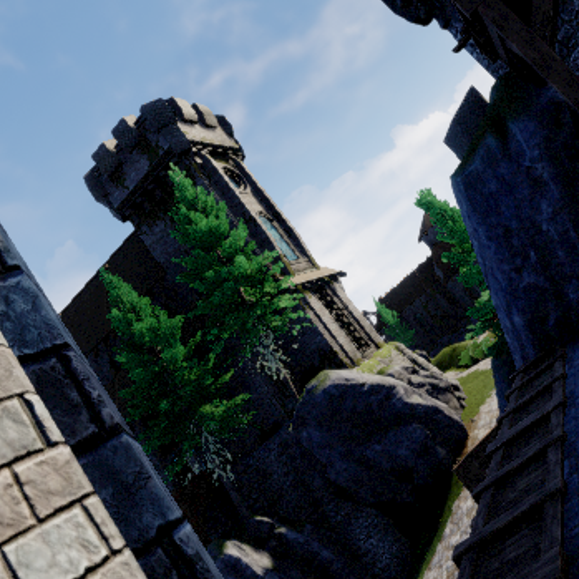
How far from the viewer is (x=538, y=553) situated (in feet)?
12.2

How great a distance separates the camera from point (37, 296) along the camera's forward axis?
56.9 inches

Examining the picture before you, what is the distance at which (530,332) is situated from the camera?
894cm

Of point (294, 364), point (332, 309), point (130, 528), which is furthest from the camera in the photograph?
point (332, 309)

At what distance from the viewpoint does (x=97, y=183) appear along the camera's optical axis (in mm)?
35285

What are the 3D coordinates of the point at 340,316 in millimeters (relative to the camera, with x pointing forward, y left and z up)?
(33055, -3371, -1464)

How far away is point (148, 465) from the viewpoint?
149cm

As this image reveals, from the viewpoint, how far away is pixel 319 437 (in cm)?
2417

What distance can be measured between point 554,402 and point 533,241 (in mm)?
3388

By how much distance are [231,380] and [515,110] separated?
23.2 meters

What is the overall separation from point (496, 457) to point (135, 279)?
108ft

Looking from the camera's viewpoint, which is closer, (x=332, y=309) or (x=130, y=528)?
(x=130, y=528)

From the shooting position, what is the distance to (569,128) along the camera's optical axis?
8148 mm

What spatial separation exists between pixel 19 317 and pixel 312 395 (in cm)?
2346

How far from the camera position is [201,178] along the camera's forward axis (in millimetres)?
32517

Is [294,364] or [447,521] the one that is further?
[294,364]

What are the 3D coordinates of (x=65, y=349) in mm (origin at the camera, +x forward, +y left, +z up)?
(1406, 523, -129)

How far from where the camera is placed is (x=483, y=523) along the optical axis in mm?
4791

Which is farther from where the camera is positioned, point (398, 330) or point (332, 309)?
point (398, 330)

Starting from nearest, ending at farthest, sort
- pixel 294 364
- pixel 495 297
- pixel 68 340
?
1. pixel 68 340
2. pixel 495 297
3. pixel 294 364

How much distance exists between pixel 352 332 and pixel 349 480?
1033 centimetres

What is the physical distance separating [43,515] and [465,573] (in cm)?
426

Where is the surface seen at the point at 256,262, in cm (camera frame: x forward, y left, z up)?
(2523, 137, 138)
